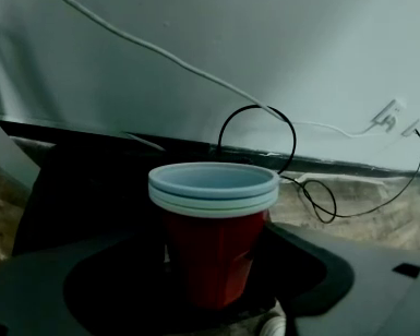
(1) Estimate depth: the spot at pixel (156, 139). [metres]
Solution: About 0.419 m.
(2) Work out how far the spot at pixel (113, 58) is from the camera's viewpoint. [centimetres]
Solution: About 22.3 cm.
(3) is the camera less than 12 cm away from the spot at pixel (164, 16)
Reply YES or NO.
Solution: NO.
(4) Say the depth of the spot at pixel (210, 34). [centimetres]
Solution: About 19.6 cm.
